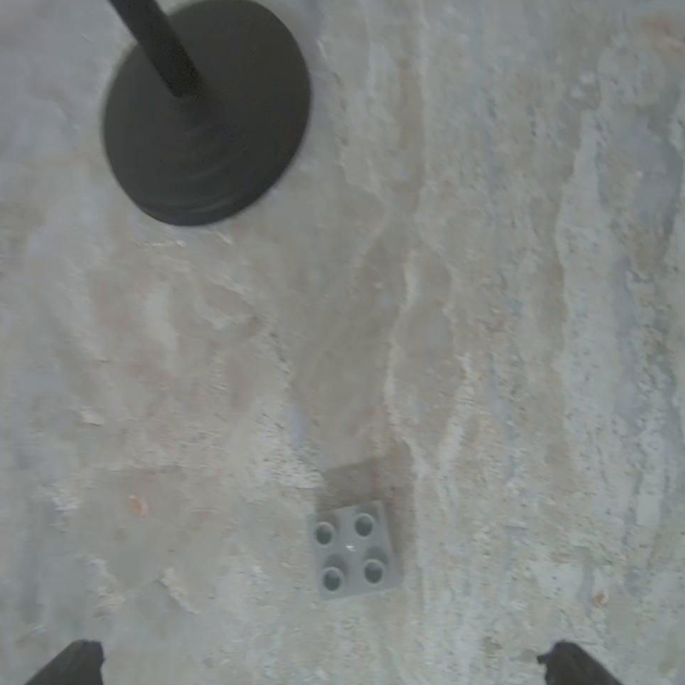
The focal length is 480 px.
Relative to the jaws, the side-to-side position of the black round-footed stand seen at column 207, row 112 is 0.062 m left.
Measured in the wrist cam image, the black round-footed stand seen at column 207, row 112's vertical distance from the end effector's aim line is 0.099 m up.
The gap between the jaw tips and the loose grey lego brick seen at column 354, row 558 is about 0.096 m.
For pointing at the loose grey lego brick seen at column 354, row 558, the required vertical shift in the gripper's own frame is down.
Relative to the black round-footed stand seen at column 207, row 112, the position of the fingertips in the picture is lower.
